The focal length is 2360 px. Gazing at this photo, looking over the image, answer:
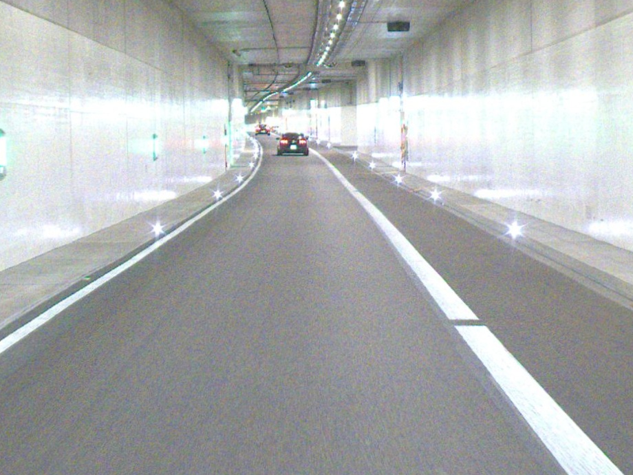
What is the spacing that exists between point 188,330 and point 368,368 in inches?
132

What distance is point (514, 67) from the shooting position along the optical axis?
172ft

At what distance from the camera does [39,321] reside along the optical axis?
1934 cm

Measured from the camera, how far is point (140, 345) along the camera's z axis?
57.0 feet

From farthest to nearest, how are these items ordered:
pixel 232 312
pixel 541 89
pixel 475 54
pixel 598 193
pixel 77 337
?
pixel 475 54 > pixel 541 89 > pixel 598 193 > pixel 232 312 > pixel 77 337

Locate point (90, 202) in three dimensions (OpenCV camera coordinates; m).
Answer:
(-3.22, -0.49, 33.60)

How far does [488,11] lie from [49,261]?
1387 inches

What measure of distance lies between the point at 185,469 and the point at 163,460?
31cm

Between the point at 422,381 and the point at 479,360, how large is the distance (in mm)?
1416

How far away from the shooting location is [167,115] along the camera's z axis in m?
49.1

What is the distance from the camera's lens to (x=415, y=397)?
1409 cm

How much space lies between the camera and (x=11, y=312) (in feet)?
64.6

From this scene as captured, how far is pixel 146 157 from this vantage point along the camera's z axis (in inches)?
1699

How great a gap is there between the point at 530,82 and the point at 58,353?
32.6 meters

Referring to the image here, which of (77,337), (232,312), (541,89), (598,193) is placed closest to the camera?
(77,337)

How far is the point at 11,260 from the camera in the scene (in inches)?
995

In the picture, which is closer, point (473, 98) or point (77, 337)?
point (77, 337)

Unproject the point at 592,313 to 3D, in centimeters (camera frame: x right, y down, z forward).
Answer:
(242, 66, 2070)

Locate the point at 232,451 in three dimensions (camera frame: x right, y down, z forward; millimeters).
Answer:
(-415, 1046, 11644)

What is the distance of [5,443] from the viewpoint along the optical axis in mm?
11774

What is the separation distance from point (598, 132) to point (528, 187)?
44.6 feet

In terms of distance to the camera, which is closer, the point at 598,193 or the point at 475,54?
the point at 598,193

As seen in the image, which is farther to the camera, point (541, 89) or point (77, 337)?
point (541, 89)
